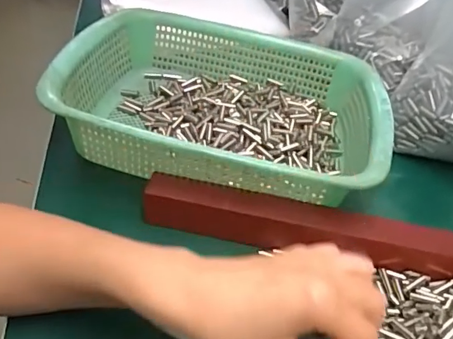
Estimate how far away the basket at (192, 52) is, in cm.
43.8
